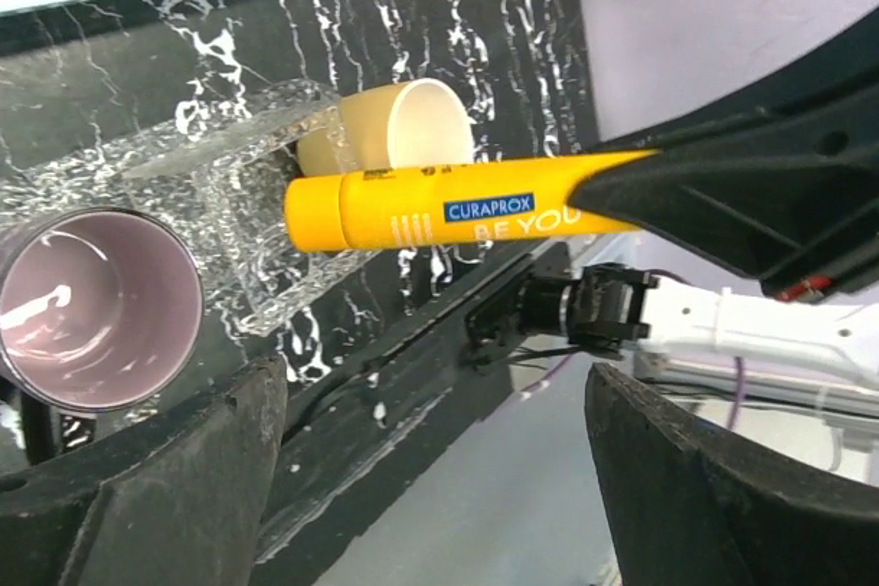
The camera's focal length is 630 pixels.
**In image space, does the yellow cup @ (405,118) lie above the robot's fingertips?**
Yes.

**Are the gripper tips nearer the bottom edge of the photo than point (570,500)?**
No.

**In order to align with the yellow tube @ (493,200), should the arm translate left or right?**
Right.

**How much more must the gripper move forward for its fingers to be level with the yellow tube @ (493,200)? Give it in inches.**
3.4in.

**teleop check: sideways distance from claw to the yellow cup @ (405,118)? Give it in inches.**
0.8in left.

